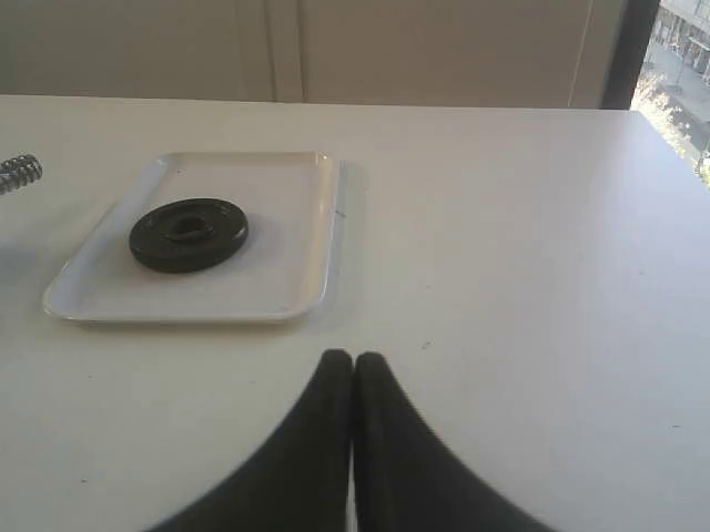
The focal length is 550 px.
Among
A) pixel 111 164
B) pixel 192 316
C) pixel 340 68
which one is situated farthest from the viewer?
pixel 340 68

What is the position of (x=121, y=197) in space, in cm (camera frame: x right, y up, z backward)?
(-21.1, 4.0, -49.7)

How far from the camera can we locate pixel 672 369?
316mm

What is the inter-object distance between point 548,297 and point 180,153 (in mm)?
392

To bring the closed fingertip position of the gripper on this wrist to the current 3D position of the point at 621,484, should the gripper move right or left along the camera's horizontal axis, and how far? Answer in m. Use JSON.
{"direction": "right", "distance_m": 0.126}

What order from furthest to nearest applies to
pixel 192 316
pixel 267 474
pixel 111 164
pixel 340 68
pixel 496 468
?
pixel 340 68
pixel 111 164
pixel 192 316
pixel 496 468
pixel 267 474

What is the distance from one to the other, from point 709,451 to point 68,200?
52.0 centimetres

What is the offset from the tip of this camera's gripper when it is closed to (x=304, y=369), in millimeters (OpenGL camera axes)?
(-29, -44, -205)

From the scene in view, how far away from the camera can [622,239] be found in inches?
16.71

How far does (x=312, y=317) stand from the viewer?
36.4 centimetres

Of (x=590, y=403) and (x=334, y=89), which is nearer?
(x=590, y=403)

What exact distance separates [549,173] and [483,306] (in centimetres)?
21.0

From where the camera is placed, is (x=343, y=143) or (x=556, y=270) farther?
(x=343, y=143)

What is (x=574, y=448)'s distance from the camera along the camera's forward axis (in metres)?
0.276

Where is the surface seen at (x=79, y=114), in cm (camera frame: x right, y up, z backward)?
(-34.8, 16.1, -69.9)

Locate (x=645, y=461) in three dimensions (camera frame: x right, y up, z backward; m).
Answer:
(0.141, -0.107, -0.268)

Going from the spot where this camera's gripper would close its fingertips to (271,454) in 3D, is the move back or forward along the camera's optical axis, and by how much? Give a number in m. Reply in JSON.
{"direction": "back", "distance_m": 0.045}

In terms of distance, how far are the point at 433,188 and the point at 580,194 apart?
0.128 metres

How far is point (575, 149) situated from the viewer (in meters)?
0.560

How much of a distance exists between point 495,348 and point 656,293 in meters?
0.127

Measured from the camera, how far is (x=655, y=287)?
37.6 cm

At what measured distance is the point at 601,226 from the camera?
44.0cm

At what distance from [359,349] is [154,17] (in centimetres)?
62.6

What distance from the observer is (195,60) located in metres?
0.787

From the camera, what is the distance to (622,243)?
42.0cm

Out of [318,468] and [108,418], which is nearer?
[318,468]

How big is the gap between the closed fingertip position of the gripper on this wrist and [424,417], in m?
0.188
